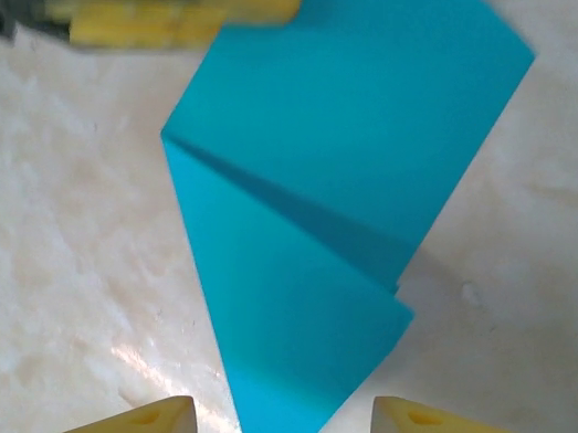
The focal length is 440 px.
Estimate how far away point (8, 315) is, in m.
0.202
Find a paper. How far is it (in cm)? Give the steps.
Position in the image: (322, 136)
Opposite edges: (164, 146), (407, 260)
Size in pixels = √((407 − 164)² + (260 − 146)²) = 268 px
Real size ≈ 9.5 cm
Distance from the camera = focal length × real size ÷ size in pixels = 440 × 9.5 ÷ 268 = 15.6 cm
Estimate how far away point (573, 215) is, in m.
0.151
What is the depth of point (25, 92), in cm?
21.3
